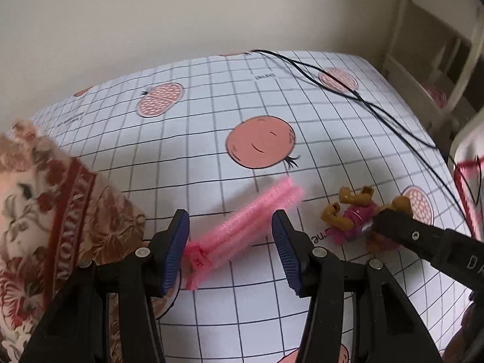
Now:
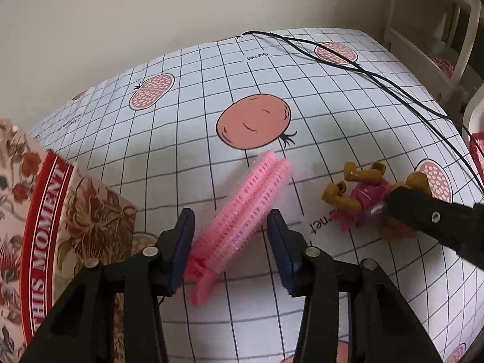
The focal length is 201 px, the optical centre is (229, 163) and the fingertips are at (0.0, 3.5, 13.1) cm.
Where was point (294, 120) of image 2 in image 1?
[298, 144]
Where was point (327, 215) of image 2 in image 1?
[323, 232]
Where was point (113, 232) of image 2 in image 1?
[127, 240]
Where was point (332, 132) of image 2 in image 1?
[330, 157]
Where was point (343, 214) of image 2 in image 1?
[337, 231]
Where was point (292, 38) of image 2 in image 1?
[298, 61]
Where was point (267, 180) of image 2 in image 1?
[272, 198]
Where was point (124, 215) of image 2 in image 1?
[136, 223]
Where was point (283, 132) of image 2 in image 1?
[288, 154]
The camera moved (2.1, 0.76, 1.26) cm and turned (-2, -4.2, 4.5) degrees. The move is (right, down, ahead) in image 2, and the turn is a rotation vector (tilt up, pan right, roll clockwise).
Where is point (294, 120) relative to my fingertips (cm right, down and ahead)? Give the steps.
Same point in image 1: (298, 144)
Lens distortion: small
With the camera's turn undone = (298, 144) rotated by (2, 4.2, -4.5) degrees = (313, 130)
Parallax in x = 313 - 294 = 19 px
Pixels from centre = 313 - 229 = 84 px
Depth = (focal length * move right - pixels from centre * move ahead) / parallax = (201 * 2.1 - 84 * 1.26) / 19 = (422.1 - 105.84) / 19 = 316.26 / 19 = 16.6 cm
Right of the camera: about 5.7 cm
Down from the camera: about -3.7 cm
Offset = (right, down, depth) - fingertips = (5.7, -3.7, 16.6) - (0.0, 3.5, 13.1) = (5.7, -7.2, 3.5) cm
Would closing now pinch that exact spot? no
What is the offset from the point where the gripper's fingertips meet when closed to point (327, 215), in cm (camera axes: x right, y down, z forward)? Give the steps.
Same point in image 1: (323, 232)
Lens distortion: too large to triangulate
Depth: about 12.1 cm
Right of the camera: about 6.7 cm
Down from the camera: about 3.6 cm
Offset = (right, down, depth) - fingertips = (6.7, 3.6, 12.1) - (0.0, 3.5, 13.1) = (6.7, 0.1, -1.0) cm
Would closing now pinch that exact spot? no
